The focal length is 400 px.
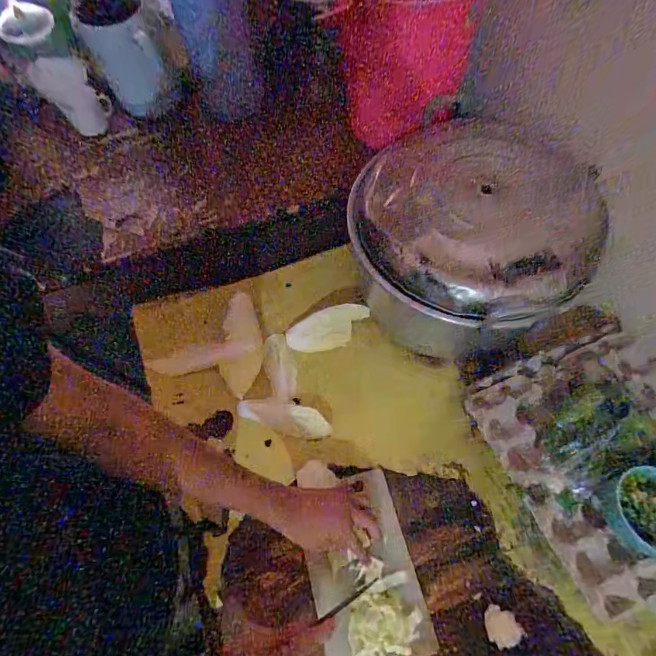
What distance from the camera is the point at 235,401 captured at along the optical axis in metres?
0.688

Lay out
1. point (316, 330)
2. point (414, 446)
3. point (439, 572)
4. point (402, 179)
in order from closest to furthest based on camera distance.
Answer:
point (402, 179), point (439, 572), point (414, 446), point (316, 330)

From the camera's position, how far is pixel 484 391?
61.5cm

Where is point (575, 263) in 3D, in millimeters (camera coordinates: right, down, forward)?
(305, -79, 488)

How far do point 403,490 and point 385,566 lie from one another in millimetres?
111

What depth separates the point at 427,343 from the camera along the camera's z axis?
70.6 centimetres

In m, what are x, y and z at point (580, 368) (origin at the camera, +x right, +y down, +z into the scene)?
(0.379, 0.061, 0.594)

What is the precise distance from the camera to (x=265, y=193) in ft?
1.997

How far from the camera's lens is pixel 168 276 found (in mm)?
740

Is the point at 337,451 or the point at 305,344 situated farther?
the point at 305,344

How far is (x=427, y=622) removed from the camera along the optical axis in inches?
21.49

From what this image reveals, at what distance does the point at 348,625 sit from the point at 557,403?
421mm

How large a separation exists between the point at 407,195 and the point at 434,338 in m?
0.266

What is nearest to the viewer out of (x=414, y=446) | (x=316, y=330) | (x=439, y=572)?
(x=439, y=572)

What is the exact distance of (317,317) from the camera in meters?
0.725

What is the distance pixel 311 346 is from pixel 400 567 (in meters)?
0.374

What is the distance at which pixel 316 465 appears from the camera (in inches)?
24.94

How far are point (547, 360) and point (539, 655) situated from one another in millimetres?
395

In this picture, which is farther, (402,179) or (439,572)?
(439,572)

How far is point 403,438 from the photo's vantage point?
0.664m

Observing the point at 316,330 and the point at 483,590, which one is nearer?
the point at 483,590

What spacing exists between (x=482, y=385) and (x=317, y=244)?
0.360 metres

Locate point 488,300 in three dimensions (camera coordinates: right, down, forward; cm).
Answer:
(20.6, -3.5, 50.8)
